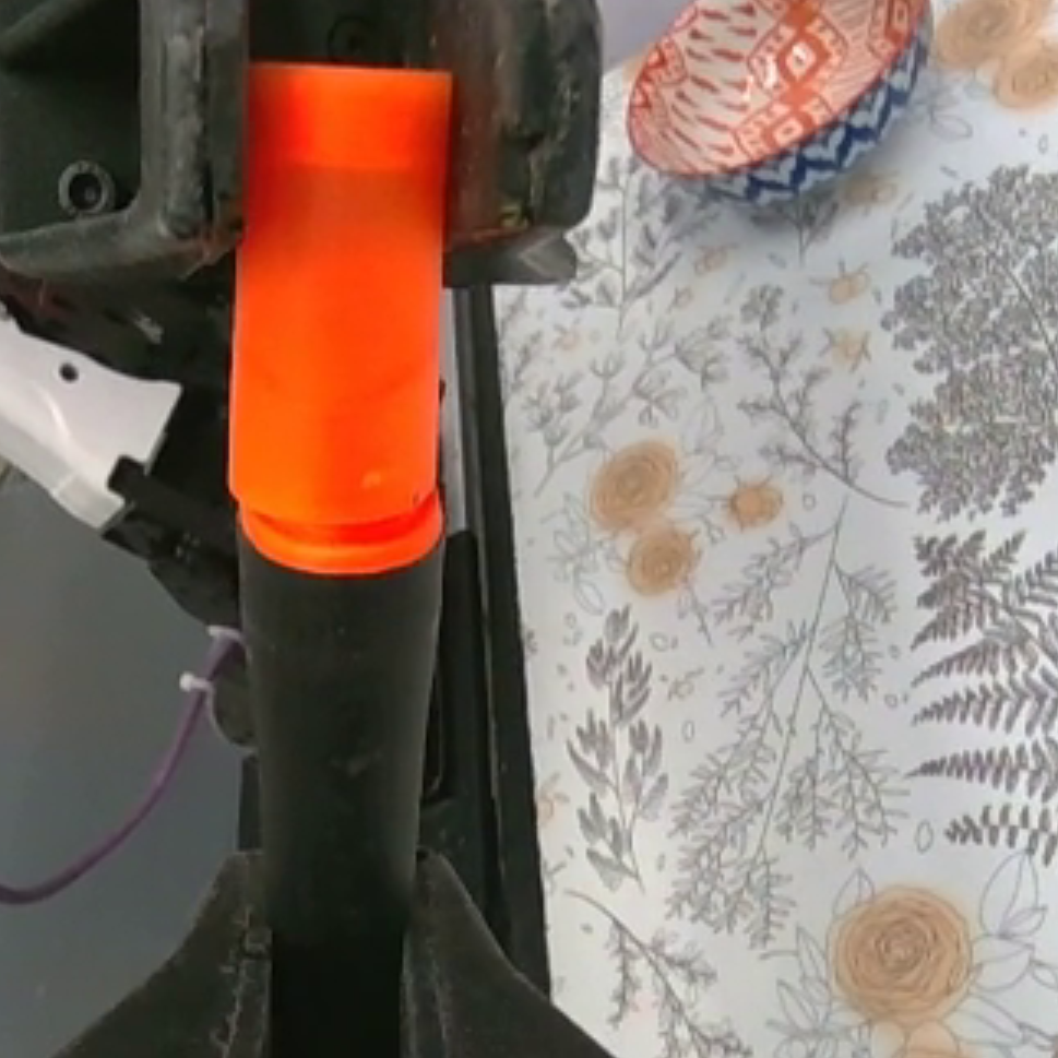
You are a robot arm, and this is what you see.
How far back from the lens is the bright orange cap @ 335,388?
About 87 mm.
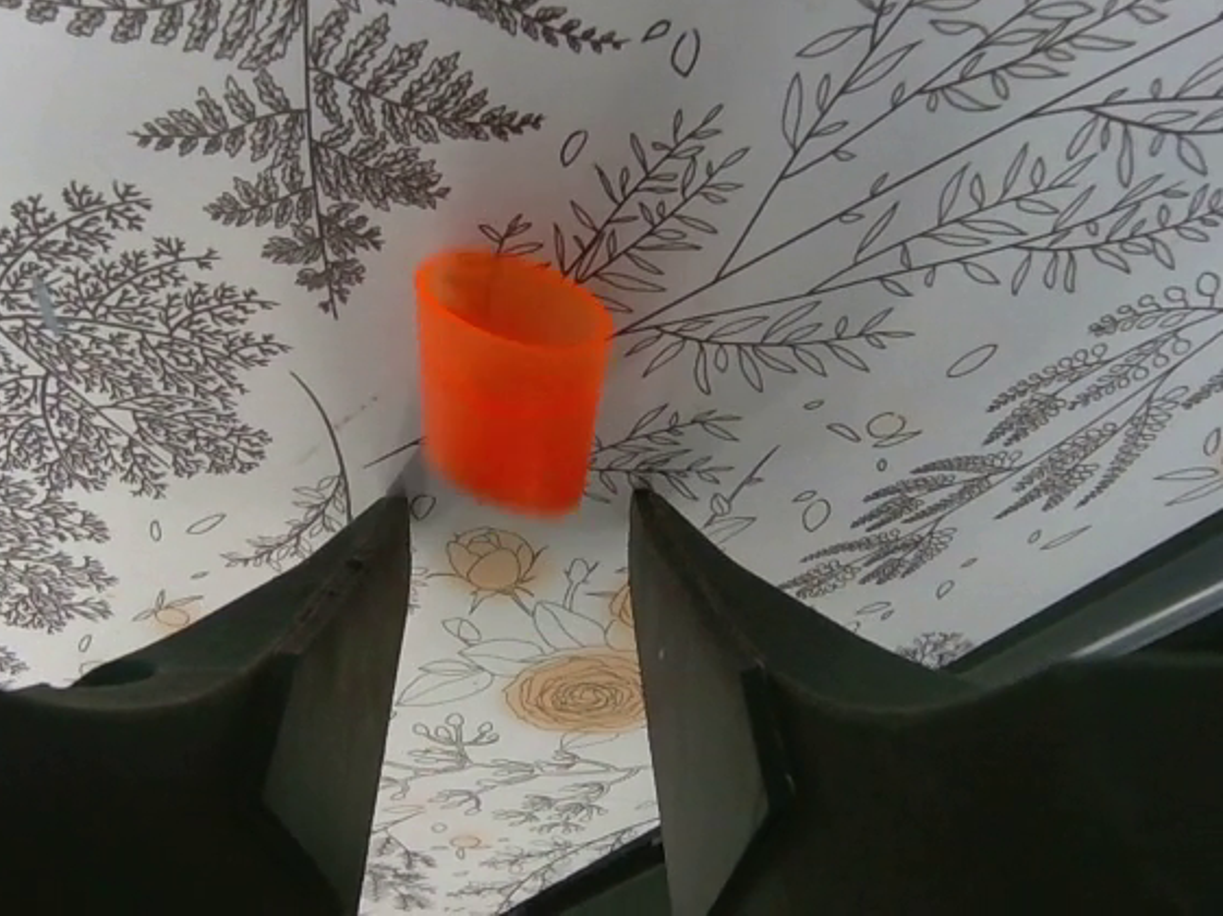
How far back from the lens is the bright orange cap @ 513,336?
About 116 mm.
